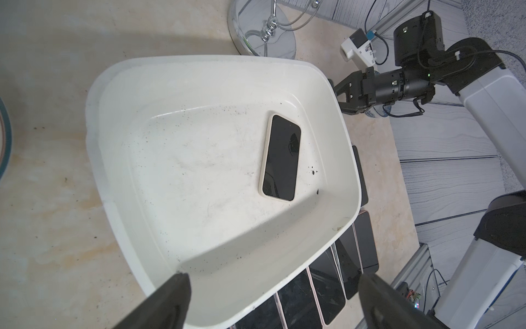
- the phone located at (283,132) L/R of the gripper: right
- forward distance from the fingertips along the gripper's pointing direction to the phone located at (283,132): 28.0 centimetres
